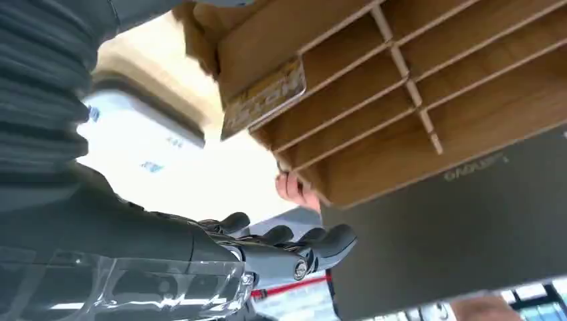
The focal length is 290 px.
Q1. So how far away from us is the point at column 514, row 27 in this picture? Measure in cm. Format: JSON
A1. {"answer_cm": 15.4}

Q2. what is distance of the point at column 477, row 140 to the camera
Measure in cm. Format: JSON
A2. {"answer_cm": 21.5}

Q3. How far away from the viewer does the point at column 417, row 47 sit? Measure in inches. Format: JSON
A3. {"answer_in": 7.0}

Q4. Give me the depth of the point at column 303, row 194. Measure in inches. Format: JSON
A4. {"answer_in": 20.6}

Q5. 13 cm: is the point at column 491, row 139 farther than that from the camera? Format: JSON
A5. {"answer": true}

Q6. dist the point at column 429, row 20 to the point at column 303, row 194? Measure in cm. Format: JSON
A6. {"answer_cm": 39.7}

